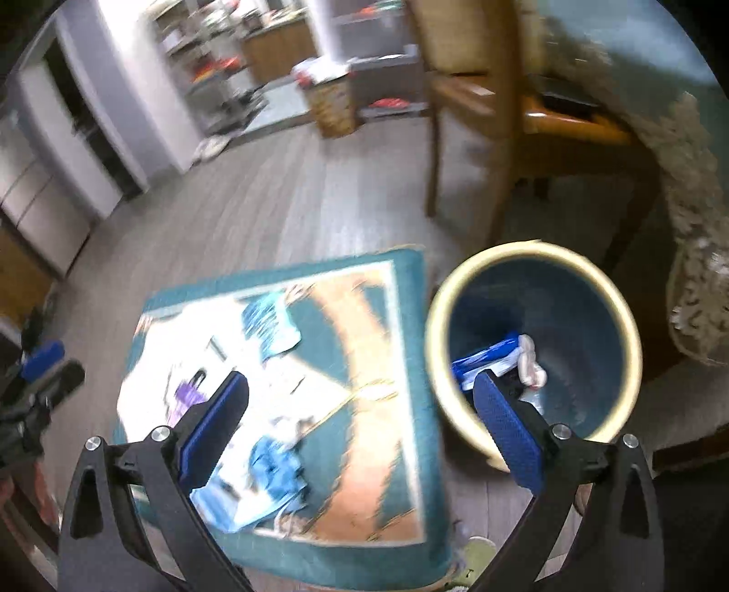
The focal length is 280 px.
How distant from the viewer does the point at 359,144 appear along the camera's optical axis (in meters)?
1.054

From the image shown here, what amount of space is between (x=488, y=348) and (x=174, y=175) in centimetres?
205.8

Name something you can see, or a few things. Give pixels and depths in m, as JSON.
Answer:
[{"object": "white-and-red wrapper", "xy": [531, 359], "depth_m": 0.383}, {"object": "blue wrapper", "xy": [487, 359], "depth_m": 0.412}, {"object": "teal rug", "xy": [410, 364], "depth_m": 0.287}]

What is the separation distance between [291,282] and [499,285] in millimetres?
285

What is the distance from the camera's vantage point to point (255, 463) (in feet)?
0.760

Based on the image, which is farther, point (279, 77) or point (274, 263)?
point (279, 77)

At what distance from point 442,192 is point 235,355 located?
28.27 inches

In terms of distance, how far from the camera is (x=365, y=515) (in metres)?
0.210

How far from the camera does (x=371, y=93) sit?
3.618ft

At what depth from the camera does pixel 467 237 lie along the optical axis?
0.666 metres

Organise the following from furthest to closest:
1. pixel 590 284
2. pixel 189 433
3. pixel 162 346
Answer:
1. pixel 162 346
2. pixel 590 284
3. pixel 189 433

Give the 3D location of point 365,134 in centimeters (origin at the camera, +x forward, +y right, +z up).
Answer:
(110.5, 1.4, 73.9)

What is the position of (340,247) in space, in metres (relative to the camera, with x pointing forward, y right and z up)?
(0.732, -0.057, 0.134)

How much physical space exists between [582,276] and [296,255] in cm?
66.7

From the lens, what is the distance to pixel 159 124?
114.4cm

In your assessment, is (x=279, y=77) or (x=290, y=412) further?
(x=279, y=77)

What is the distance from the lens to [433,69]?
393 millimetres

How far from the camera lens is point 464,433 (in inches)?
8.28
